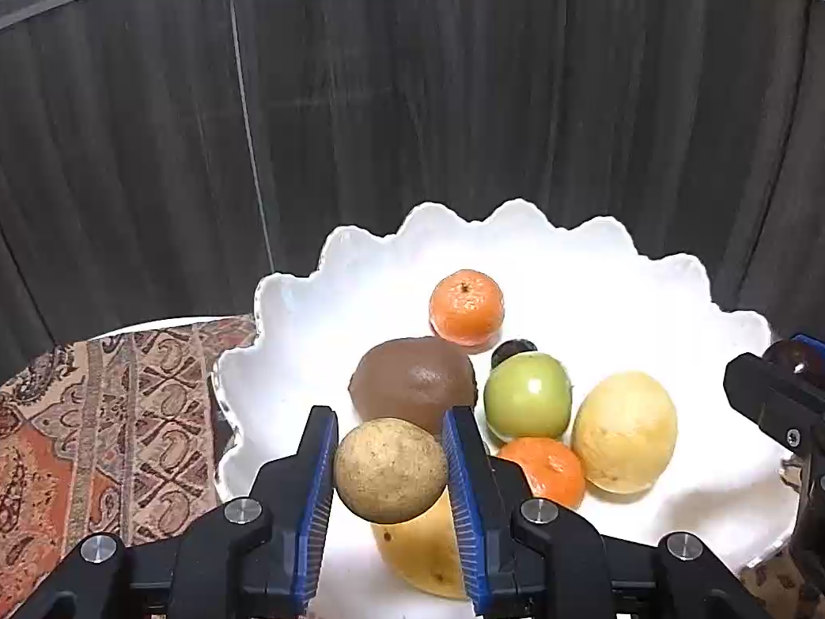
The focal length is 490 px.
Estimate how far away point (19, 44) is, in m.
0.409
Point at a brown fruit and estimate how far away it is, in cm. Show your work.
Pixel: (412, 383)
Opposite edges: (355, 370), (477, 393)
Apparent size = √((477 − 355)² + (393 − 370)²) = 124 px
Actual size ≈ 5.9 cm
Depth = focal length × actual size / apparent size = 490 × 5.9 / 124 = 23.3 cm
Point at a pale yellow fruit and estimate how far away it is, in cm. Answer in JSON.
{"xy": [624, 431], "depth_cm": 18.8}
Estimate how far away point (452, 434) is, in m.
0.109
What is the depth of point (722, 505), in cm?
17.2
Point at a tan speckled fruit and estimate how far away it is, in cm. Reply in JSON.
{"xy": [391, 468], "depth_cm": 9.9}
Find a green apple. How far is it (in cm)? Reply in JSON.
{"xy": [527, 396], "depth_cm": 21.6}
